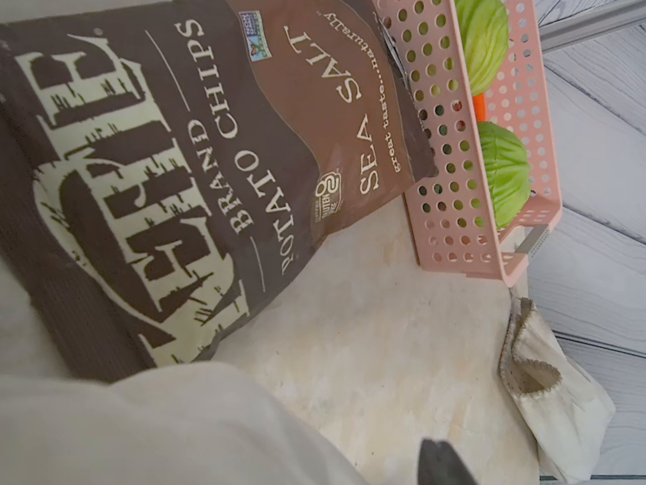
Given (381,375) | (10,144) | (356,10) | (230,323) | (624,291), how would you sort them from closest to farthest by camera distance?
1. (10,144)
2. (230,323)
3. (356,10)
4. (381,375)
5. (624,291)

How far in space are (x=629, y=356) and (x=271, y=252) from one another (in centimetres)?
64.5

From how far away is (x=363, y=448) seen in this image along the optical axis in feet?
1.079

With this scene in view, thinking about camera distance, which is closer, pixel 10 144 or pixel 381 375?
pixel 10 144

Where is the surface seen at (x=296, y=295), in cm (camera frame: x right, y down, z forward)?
(-1.7, 3.2, 28.2)

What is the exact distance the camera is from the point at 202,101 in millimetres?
191

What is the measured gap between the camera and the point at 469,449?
46.3 cm

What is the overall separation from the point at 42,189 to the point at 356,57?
18.2 cm

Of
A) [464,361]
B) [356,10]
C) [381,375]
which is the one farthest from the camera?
[464,361]

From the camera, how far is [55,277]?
0.162 meters

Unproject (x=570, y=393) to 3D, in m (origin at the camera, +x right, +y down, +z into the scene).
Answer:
(0.327, 0.184, 0.553)

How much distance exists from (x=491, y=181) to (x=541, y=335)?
12.34 inches

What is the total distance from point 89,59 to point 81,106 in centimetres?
1.9

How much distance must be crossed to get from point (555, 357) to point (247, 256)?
0.521m

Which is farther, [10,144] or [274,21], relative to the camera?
[274,21]

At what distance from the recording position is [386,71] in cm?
27.3

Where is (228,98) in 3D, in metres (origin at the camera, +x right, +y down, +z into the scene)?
(-0.045, -0.065, 0.200)

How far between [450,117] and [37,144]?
0.815 ft

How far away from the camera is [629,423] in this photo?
62.8 cm

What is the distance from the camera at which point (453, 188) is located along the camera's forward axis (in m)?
0.322

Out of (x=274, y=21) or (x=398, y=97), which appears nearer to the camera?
(x=274, y=21)

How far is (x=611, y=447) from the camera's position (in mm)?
643

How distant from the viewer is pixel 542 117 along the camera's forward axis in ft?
1.426
